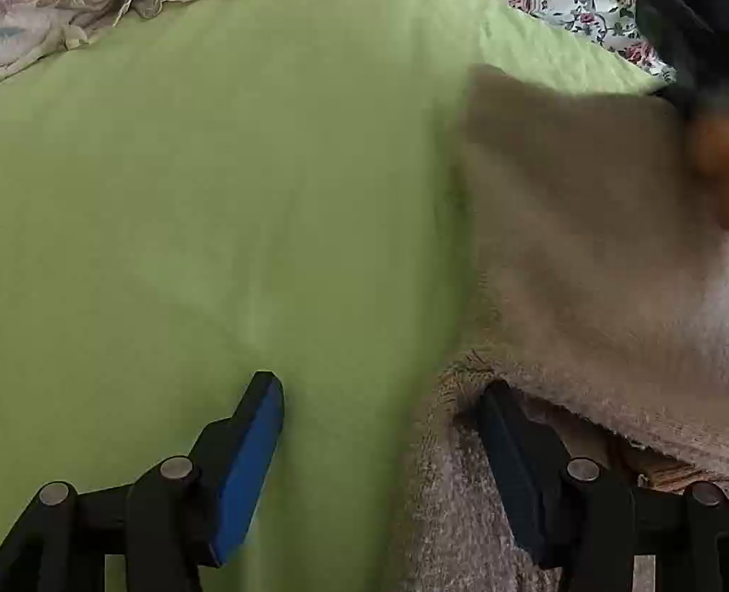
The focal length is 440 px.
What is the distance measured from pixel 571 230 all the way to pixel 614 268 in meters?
0.021

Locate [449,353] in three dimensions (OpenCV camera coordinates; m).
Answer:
(0.026, 0.018, 0.136)

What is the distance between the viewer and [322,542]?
95 mm

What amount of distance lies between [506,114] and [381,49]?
4.01 inches

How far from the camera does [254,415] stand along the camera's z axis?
0.313 ft

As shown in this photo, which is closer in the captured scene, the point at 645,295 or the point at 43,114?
the point at 645,295

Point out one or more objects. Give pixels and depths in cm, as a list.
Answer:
- beige fleece garment [601,246]: 14.0 cm
- green sheet [136,217]: 14.1 cm

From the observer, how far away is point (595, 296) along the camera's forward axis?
130 millimetres

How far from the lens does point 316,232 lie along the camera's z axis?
6.07 inches

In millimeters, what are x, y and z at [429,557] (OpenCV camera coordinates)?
(15, 62, 91)

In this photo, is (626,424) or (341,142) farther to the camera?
(341,142)

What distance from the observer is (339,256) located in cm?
14.9

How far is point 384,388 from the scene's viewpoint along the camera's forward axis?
0.125 m

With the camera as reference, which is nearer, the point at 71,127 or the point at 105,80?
the point at 71,127

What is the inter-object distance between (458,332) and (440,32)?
231 mm

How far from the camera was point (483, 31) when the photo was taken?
0.921 feet

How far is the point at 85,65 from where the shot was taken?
0.188 m

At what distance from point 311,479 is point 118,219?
110 millimetres
